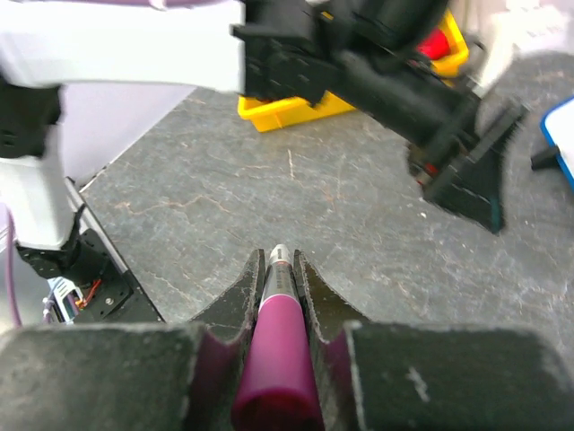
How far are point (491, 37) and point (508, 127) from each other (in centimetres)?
7.7

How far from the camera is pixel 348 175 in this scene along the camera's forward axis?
54.2cm

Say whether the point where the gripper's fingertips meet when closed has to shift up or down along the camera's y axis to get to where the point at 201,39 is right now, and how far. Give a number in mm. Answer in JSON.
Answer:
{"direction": "up", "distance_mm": 146}

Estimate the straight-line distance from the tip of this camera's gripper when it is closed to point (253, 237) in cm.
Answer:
39.4

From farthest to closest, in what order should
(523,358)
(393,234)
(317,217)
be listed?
1. (317,217)
2. (393,234)
3. (523,358)

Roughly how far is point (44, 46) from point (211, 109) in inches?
20.04

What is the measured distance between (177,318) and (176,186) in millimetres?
258

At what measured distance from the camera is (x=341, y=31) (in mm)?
267

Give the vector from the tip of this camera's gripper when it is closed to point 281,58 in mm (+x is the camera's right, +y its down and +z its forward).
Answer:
(-1, -134, 109)

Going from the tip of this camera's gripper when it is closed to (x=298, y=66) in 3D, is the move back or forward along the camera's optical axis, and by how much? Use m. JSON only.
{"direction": "forward", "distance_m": 0.115}

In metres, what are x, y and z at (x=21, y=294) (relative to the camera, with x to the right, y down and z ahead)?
(-0.491, 0.146, 0.644)

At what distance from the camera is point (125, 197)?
0.692 m

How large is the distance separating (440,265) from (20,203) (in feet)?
1.649

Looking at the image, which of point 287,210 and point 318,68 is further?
point 287,210

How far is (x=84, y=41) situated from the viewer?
25.1cm

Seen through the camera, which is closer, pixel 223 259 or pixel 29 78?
pixel 29 78

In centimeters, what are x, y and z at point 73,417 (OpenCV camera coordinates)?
(-1.9, 1.8, 3.0)

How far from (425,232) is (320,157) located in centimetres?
21.2

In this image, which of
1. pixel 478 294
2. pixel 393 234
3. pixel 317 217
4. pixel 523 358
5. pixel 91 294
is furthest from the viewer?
pixel 91 294

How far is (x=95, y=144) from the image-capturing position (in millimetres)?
806

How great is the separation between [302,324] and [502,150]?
0.832ft

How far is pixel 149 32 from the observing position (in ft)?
0.817

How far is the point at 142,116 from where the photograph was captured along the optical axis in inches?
33.24

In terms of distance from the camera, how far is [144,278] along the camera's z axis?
0.568 m

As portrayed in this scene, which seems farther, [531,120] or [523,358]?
[531,120]

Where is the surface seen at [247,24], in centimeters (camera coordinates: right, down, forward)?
(-2.7, -13.9, 25.3)

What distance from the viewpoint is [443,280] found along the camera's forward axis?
0.417m
